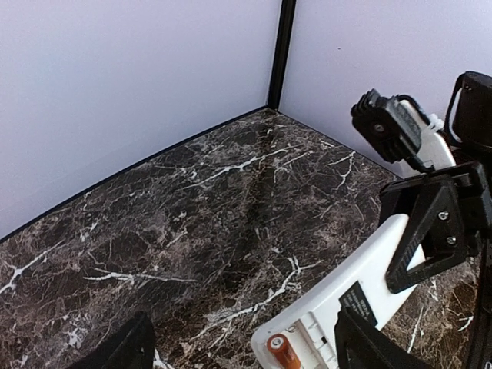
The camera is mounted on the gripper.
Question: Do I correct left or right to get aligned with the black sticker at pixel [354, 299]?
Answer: Right.

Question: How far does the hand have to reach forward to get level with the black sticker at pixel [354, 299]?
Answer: About 29 millimeters.

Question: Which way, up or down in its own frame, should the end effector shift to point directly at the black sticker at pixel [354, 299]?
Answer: Down.

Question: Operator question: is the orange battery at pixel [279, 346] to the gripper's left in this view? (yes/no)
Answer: No.

